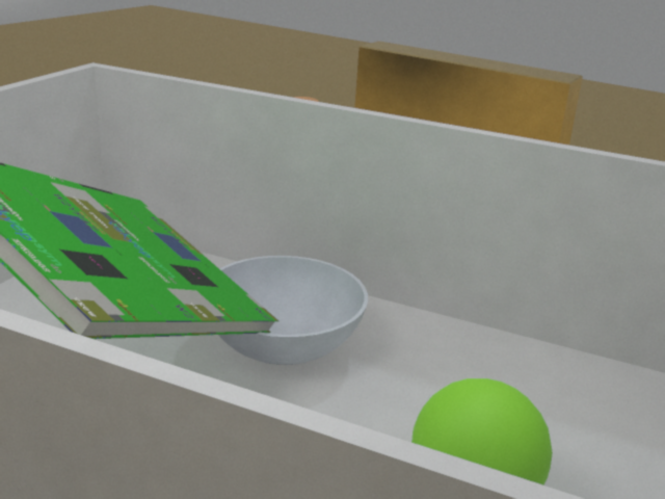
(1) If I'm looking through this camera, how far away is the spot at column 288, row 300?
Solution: 66 cm
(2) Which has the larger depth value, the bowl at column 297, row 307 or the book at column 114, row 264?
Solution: the bowl
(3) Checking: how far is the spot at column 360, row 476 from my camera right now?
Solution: 27 cm
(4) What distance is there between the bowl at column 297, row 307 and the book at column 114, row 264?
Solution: 24 cm
